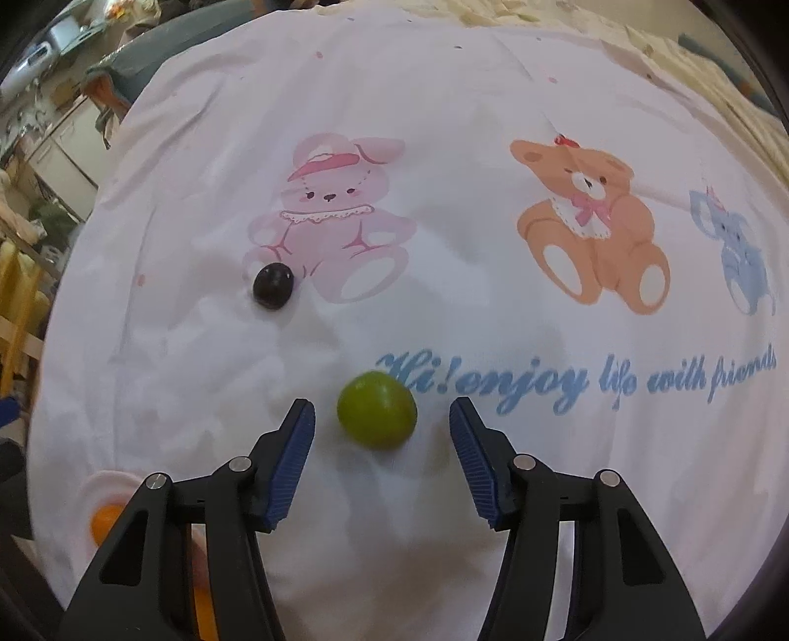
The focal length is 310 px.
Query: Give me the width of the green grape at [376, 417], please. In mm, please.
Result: approx. 33 mm
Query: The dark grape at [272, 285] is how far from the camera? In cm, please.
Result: approx. 15.9 cm
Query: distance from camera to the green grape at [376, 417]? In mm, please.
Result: approx. 111 mm
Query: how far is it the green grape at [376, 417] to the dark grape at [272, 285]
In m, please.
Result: approx. 0.094 m
